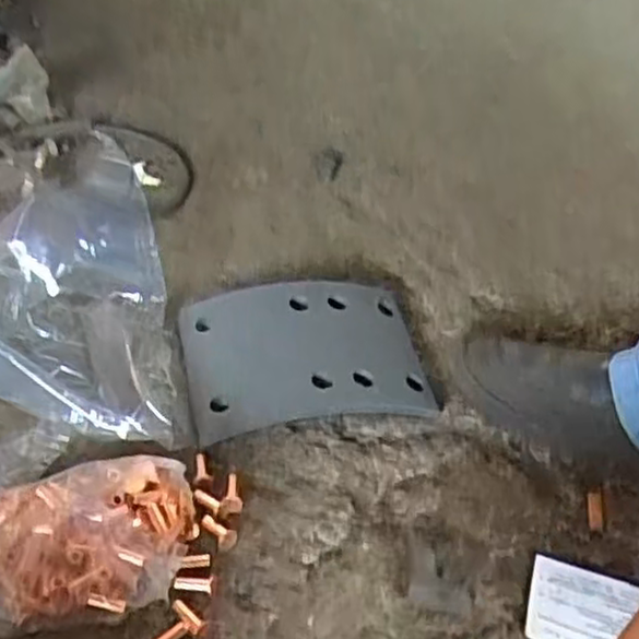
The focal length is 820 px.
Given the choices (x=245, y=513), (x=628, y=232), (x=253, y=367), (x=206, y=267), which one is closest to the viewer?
(x=245, y=513)

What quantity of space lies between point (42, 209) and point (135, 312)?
0.501ft

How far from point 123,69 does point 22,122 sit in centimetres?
31.3

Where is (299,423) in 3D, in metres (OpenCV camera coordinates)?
(-0.015, 0.077, 0.611)

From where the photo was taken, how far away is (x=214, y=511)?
0.55 m

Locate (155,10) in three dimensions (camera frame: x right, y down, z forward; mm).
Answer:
(-222, -417, 1129)

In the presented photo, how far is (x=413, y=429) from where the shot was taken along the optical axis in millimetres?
626

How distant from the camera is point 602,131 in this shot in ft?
3.91

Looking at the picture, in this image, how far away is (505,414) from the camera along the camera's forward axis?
2.010ft

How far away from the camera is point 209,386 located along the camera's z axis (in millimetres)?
607

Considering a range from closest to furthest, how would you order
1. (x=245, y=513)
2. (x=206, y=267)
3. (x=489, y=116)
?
1. (x=245, y=513)
2. (x=206, y=267)
3. (x=489, y=116)

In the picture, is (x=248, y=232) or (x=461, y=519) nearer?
(x=461, y=519)

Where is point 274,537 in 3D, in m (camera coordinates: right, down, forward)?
(-0.030, 0.146, 0.542)

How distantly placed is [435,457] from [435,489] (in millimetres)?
30

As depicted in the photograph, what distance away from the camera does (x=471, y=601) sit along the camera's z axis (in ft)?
1.69

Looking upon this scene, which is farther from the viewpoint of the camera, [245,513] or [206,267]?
[206,267]

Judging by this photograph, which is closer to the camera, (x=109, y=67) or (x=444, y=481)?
(x=444, y=481)

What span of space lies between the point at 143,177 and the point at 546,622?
1.870ft

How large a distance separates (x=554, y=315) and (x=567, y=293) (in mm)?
30

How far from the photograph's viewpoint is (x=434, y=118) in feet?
3.55

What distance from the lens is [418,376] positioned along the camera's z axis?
0.65 metres

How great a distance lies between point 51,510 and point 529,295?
45.6cm

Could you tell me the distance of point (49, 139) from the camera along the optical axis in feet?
2.83
